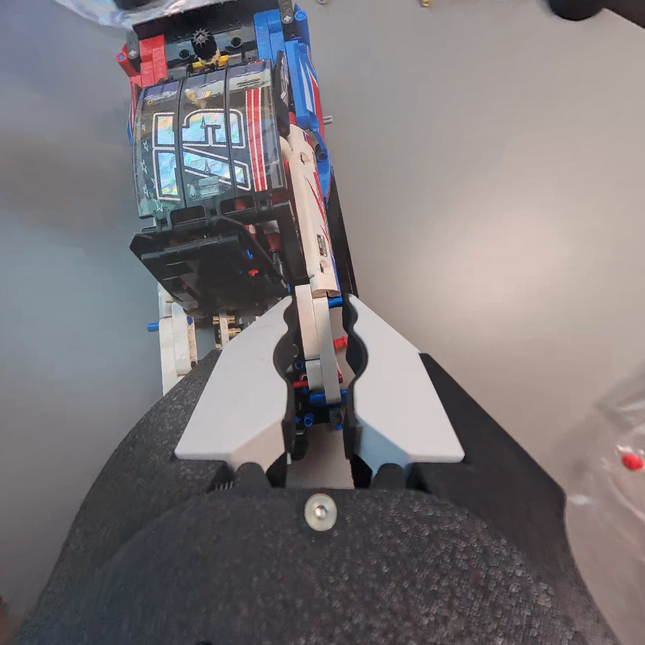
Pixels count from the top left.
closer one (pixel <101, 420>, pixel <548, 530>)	pixel <548, 530>
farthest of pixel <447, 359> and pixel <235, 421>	pixel <447, 359>
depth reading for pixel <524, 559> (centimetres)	4.4
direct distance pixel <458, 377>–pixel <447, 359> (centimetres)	1.3
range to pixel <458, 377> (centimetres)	17.2
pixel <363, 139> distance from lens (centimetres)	19.8
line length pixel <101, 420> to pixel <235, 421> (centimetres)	18.2
